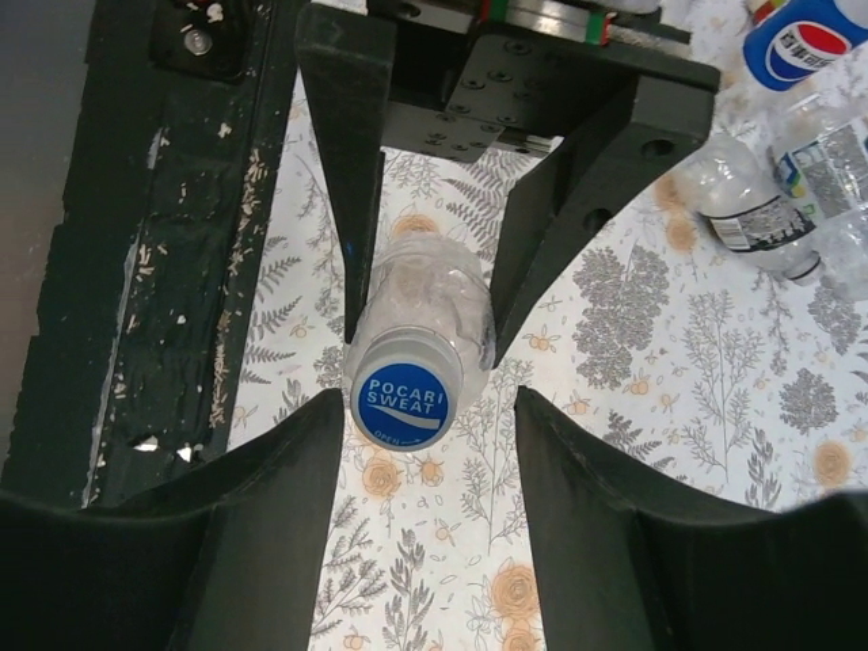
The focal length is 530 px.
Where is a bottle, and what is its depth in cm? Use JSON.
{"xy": [421, 356], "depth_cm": 14.5}
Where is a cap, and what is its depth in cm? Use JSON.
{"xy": [404, 392], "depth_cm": 14.3}
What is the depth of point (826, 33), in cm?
36.7
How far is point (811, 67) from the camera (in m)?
0.397
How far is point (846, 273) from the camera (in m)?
0.490
